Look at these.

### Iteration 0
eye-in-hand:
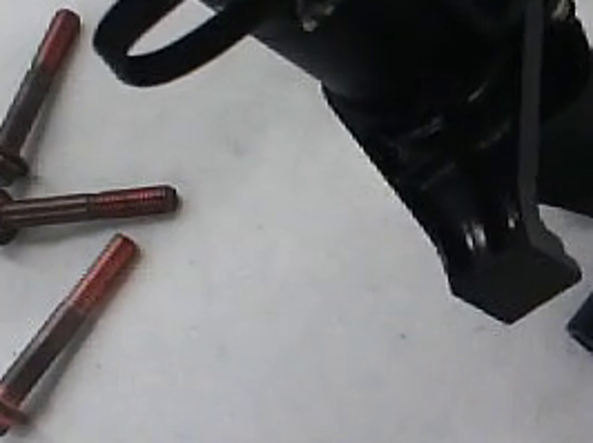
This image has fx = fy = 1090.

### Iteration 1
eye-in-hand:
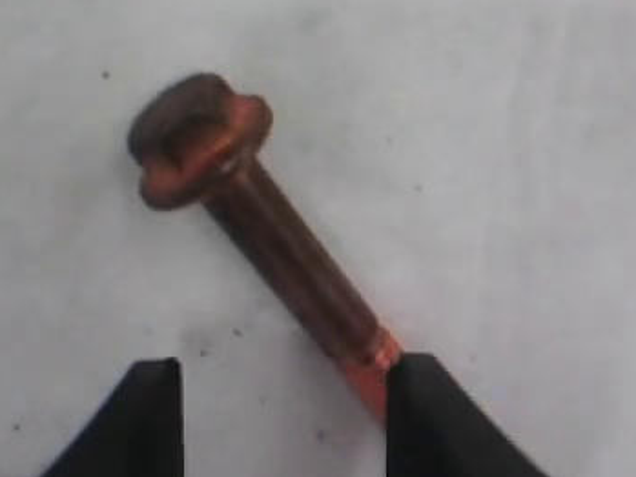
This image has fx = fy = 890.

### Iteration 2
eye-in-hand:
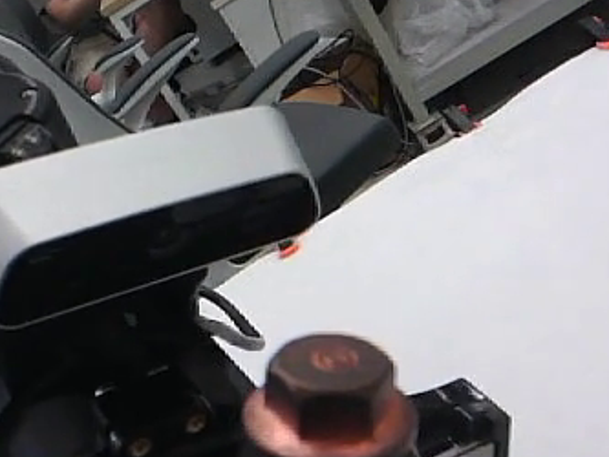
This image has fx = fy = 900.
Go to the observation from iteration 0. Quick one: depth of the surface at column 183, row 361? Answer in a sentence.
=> As far as I can tell, the surface at column 183, row 361 is 35.1 cm from the camera.
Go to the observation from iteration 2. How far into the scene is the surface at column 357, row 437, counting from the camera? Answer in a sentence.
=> The camera sees the surface at column 357, row 437 at a depth of 9.0 cm.
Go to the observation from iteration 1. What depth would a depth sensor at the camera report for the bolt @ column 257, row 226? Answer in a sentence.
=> The bolt @ column 257, row 226 sits 13.0 cm from the camera.
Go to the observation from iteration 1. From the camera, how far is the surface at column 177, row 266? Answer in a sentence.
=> Measured from the camera, the surface at column 177, row 266 is 13.7 cm away.
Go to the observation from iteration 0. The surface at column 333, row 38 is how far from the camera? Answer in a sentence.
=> The estimated depth of the surface at column 333, row 38 from the camera is 20.4 cm.
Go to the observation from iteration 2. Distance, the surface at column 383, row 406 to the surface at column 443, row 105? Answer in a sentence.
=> The 3D distance between the surface at column 383, row 406 and the surface at column 443, row 105 comes to 238.1 cm.
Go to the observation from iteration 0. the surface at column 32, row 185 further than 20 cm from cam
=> yes
